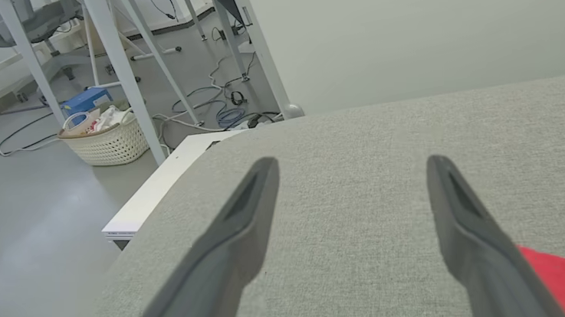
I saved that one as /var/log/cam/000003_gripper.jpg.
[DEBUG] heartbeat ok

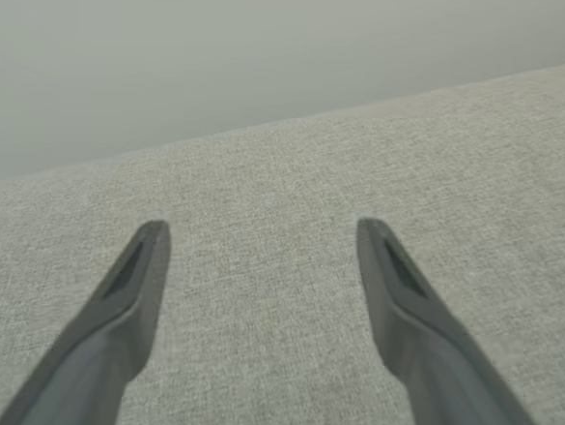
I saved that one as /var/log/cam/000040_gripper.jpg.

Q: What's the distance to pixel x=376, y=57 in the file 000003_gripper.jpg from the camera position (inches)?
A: Around 26.0in.
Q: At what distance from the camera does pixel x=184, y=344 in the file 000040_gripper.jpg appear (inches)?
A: Around 6.7in.
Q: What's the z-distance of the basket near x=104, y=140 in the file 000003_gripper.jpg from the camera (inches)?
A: Around 55.9in.
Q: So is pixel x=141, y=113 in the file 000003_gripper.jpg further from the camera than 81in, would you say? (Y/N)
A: N.
